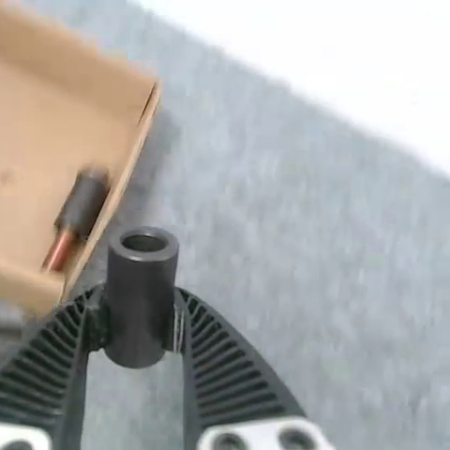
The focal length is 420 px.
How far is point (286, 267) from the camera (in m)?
0.264
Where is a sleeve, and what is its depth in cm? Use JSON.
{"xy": [142, 272], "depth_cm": 10.6}
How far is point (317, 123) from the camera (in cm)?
36.1
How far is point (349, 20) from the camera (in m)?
0.324
